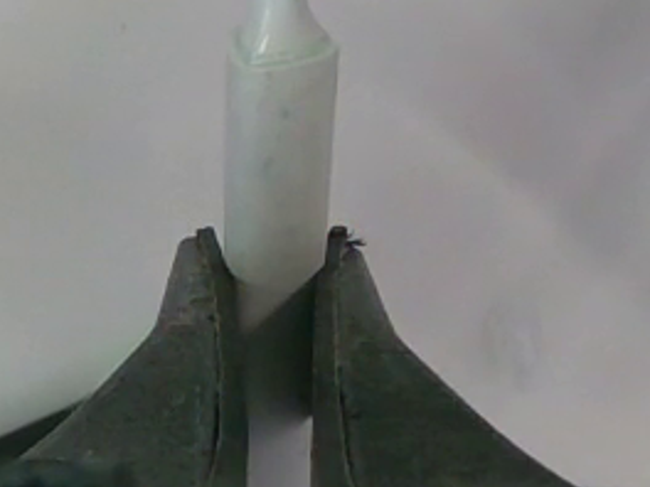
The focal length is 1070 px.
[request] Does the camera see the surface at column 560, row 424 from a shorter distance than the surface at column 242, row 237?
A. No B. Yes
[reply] A. No
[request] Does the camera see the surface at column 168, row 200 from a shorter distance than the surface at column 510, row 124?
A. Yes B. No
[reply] A. Yes
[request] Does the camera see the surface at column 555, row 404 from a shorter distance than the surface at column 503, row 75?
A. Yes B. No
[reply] B. No
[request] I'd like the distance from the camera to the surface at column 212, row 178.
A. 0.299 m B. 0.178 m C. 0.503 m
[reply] A. 0.299 m
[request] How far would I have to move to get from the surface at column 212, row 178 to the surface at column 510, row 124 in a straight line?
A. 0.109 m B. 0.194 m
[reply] A. 0.109 m
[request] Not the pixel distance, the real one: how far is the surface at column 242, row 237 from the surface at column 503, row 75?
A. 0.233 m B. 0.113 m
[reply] A. 0.233 m
